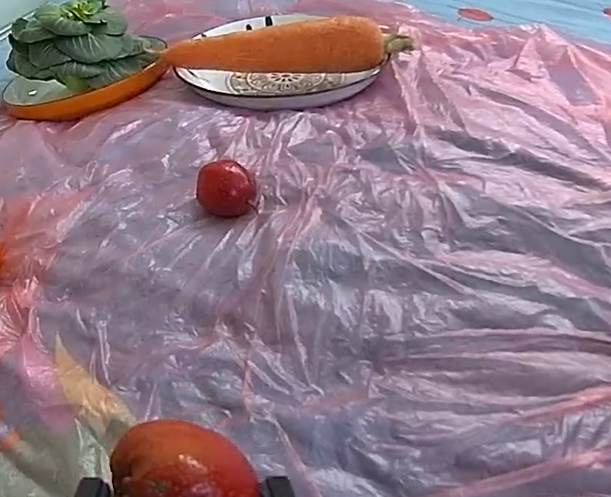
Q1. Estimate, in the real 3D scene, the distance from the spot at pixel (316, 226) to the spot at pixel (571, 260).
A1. 5.6 inches.

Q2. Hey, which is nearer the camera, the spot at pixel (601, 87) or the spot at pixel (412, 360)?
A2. The spot at pixel (412, 360).

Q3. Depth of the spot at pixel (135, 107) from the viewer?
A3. 17.9 inches.

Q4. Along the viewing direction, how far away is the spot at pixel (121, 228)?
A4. 12.8 inches.

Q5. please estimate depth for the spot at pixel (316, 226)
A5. 12.4 inches.

